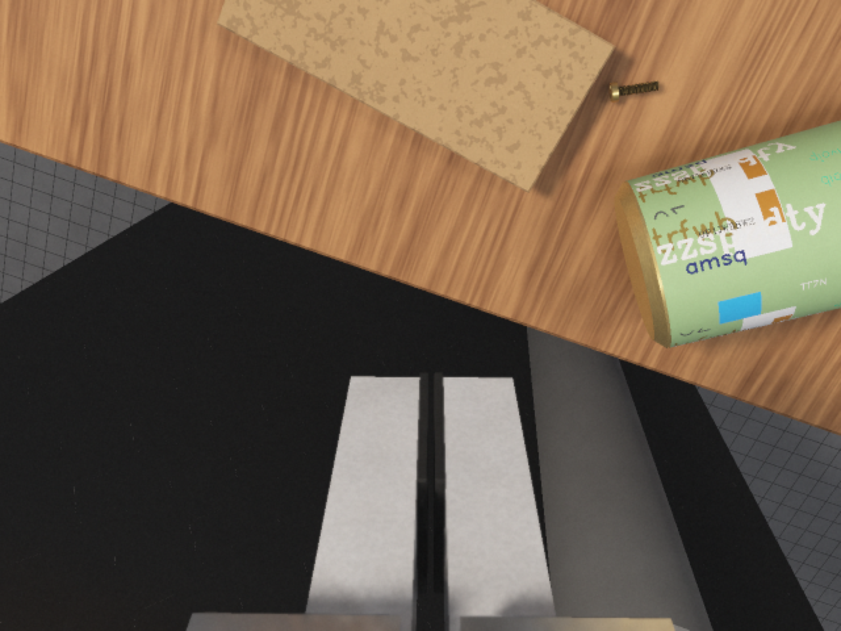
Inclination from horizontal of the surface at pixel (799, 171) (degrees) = 53
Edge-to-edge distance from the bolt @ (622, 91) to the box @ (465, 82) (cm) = 0.8
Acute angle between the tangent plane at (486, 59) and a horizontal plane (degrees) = 0
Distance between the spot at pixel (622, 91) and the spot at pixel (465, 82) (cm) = 6.2
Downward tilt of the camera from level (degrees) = 66
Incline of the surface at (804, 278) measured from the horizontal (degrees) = 11
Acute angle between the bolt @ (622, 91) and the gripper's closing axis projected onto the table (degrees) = 9
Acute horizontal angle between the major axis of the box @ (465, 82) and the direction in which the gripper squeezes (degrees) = 27
